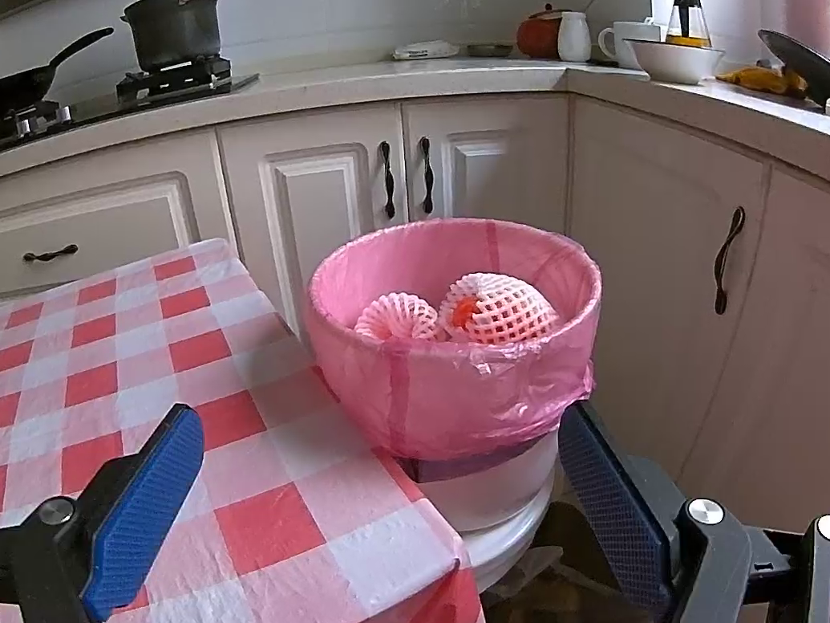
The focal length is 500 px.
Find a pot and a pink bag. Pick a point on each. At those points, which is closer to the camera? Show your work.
Pot: at (176, 22), depth ~ 82.7 cm
Pink bag: at (425, 400), depth ~ 29.6 cm
Compare the depths: 29.6 < 82.7
Answer: pink bag
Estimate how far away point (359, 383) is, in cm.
32.1
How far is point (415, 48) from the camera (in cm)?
113.5
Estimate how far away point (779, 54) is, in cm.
48.5
